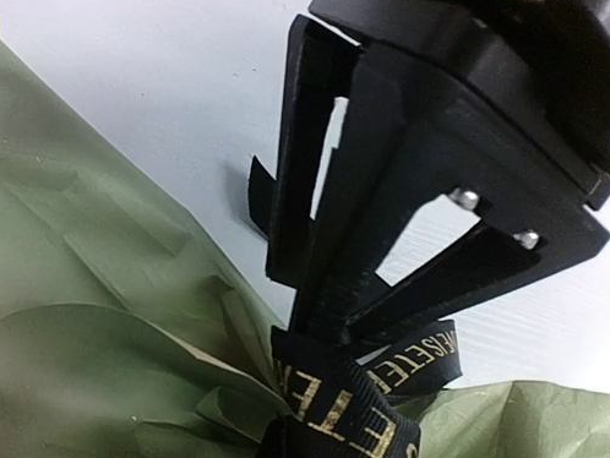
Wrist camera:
Q1. How far away from the viewer does the ribbon at column 350, row 421 sit? (Unit: millimeters) Tell me briefly.
A1. Close to 79 mm.

Q2. Say whether the point at column 312, row 388 is located less than 200 mm from the camera that shot this.
A2. Yes

Q3. How much distance lies between the ribbon at column 350, row 421 and the point at column 464, row 385, point to point? (Unit: millimeters) Tell me briefly.
A3. Somewhere around 151 mm.

Q4. What depth would a depth sensor at the camera report for the point at column 464, row 385? (Unit: millimeters) Tell me briefly.
A4. 201 mm, roughly.

Q5. please estimate depth for the point at column 349, row 104
(Unit: millimeters) Tell me briefly.
A5. It's 67 mm away.

